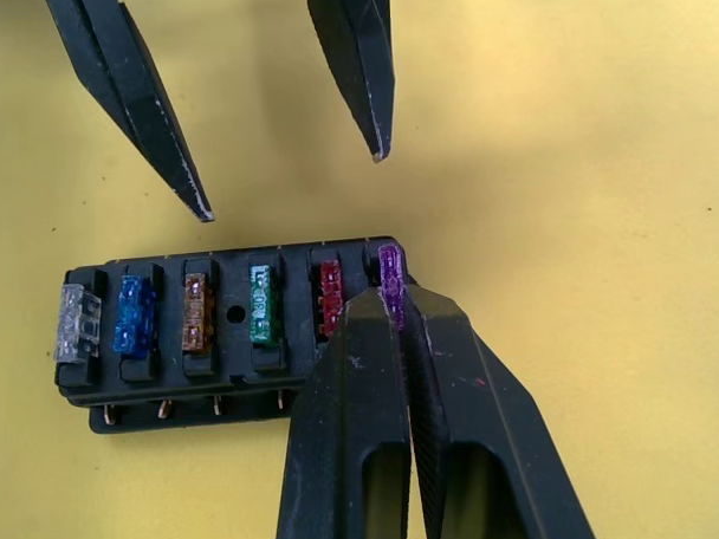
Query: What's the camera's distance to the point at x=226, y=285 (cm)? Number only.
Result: 12.2
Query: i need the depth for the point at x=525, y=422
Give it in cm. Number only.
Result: 6.3
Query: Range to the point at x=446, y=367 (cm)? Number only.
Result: 6.8
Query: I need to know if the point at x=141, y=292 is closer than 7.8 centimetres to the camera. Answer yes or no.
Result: no
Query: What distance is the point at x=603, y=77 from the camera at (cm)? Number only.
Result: 17.5
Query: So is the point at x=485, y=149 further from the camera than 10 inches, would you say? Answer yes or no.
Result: no
